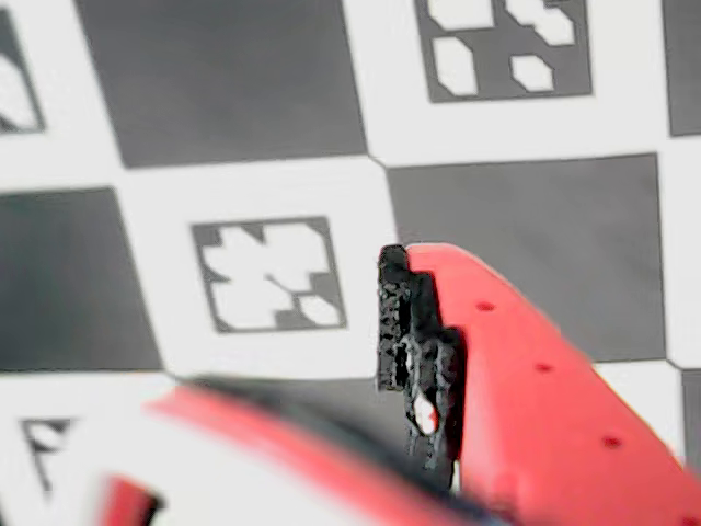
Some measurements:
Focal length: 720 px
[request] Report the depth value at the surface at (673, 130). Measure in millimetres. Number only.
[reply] 179
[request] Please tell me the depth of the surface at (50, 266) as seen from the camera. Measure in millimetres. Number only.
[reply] 230
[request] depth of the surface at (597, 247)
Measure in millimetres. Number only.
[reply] 198
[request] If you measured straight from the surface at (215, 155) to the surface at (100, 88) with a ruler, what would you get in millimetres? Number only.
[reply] 37
